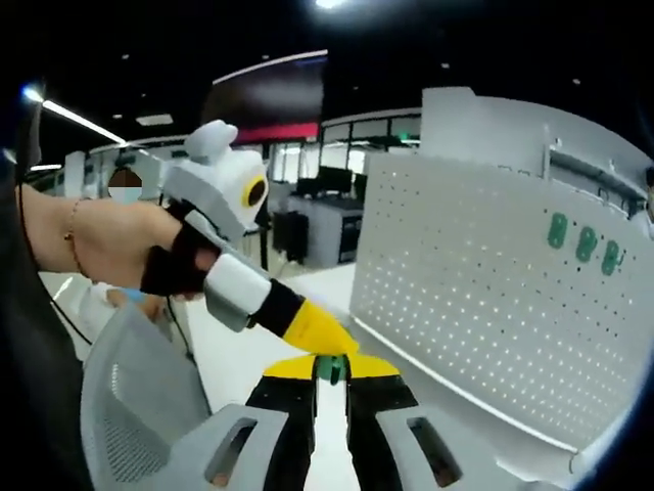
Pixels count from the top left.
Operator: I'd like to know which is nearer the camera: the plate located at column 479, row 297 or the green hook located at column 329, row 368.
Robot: the green hook
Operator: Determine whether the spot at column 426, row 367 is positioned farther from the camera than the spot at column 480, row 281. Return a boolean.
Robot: true
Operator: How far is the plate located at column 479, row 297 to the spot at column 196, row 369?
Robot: 480 mm
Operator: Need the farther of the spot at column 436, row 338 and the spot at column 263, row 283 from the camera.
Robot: the spot at column 436, row 338
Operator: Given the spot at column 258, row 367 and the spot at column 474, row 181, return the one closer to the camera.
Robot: the spot at column 474, row 181
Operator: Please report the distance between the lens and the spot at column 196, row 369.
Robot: 290 mm
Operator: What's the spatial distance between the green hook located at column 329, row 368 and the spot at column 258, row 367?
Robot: 283 mm
